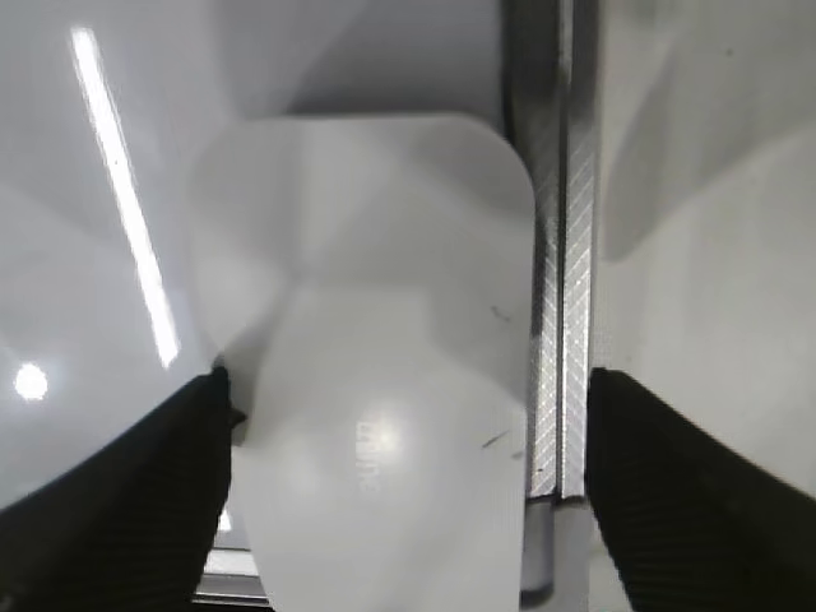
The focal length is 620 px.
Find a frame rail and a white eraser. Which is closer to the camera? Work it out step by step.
Frame rail: pixel (578, 255), depth ≈ 14.3 cm
White eraser: pixel (384, 358), depth ≈ 11.7 cm
Compare the depths: 11.7 < 14.3
Answer: white eraser
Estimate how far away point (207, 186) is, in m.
0.113
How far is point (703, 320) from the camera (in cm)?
15.0
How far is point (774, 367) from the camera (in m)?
0.153
